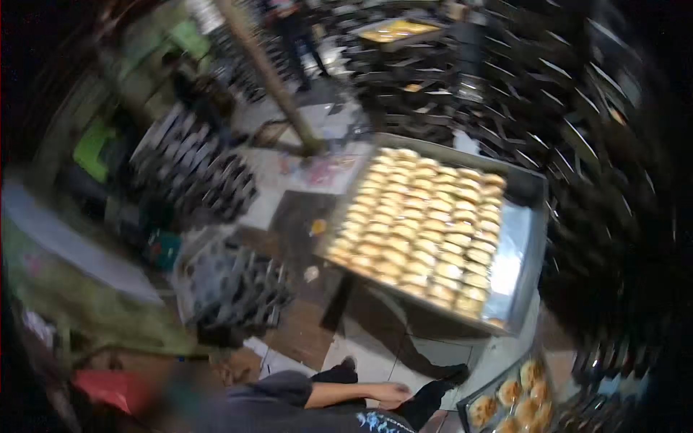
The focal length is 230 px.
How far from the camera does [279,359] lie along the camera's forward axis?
1176 millimetres

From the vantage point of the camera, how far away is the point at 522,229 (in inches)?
24.18

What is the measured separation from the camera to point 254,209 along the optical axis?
183.4 centimetres

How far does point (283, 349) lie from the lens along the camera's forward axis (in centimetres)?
121.1

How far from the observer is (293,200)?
1.80 meters

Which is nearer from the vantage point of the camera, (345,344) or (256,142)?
(345,344)

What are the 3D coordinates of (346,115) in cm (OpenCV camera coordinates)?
(0.3, -107.5, 214.2)

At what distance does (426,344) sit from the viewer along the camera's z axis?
3.362 feet

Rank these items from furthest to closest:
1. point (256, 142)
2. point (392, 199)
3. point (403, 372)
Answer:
point (256, 142) → point (403, 372) → point (392, 199)

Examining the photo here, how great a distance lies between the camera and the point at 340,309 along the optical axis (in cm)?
125.7

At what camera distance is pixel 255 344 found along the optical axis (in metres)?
1.26

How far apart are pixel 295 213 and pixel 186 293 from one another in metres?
1.00

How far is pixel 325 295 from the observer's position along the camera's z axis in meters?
1.32

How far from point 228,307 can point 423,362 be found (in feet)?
3.53

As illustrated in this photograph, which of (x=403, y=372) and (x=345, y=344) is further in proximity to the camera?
(x=345, y=344)

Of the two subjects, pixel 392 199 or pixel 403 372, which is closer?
pixel 392 199

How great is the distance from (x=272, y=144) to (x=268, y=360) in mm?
2182

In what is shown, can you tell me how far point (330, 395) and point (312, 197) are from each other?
150.1 centimetres

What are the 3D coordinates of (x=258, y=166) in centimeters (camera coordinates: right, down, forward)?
(-85.8, -52.5, 204.8)

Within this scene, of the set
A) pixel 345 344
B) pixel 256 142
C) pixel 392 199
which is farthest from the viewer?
pixel 256 142

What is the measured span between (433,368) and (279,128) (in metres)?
2.67

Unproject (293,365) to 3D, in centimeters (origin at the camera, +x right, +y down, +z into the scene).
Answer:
(-31.7, 87.7, 112.6)

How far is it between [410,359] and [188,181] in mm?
1836
